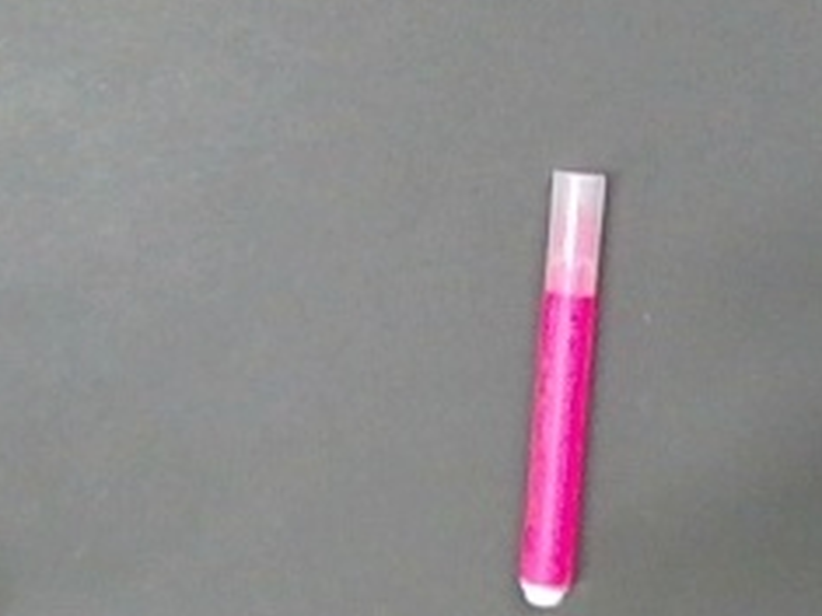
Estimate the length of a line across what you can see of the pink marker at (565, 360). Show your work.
Actual size ≈ 13.5 cm
Edges: (545, 607), (581, 171)
Size in the image = √((581 − 545)² + (607 − 171)²) = 437 px
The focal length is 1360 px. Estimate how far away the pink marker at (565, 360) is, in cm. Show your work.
Depth = focal length × actual size / size in the image = 1360 × 13.5 / 437 = 42.0 cm
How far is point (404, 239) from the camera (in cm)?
40.7
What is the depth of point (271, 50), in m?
0.39
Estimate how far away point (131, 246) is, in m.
0.40
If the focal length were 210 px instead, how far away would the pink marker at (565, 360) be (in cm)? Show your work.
Depth = focal length × actual size / size in the image = 210 × 13.5 / 437 = 6.5 cm
